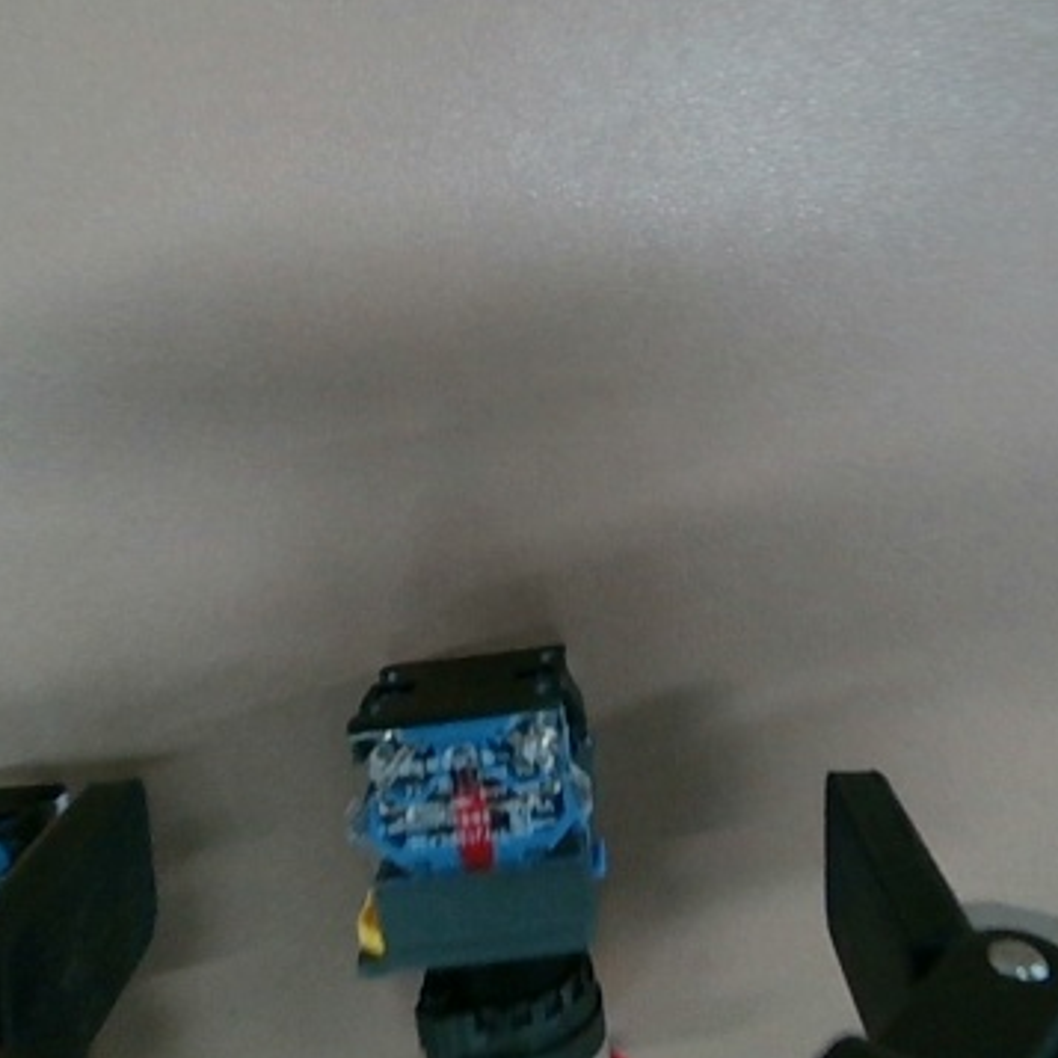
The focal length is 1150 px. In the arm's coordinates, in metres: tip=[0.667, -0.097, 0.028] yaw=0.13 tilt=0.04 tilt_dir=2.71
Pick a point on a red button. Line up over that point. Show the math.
Red button: at (475, 852)
Spot straight below the gripper: (494, 764)
Offset right in the image ≈ -0.003 m
Offset up in the image ≈ -0.014 m
Image right, in the arm's axes = (cos(yaw), sin(yaw)) = (cos(0.13), sin(0.13)) = (0.992, 0.130)
Image up, in the arm's axes = (-sin(yaw), cos(yaw)) = (-0.130, 0.992)
Move = offset right × image right + offset up × image up = -0.003 × (0.992, 0.130) + (-0.014) × (-0.130, 0.992) = (-0.001, -0.014) m
Target = tip + move = (0.667, -0.097) + (-0.001, -0.014) = (0.666, -0.111) m
Length of the move = √((-0.001)² + (-0.014)²) = 0.014 m
Already lined up (within 0.02 m)? 0.014 < 0.02, so yes
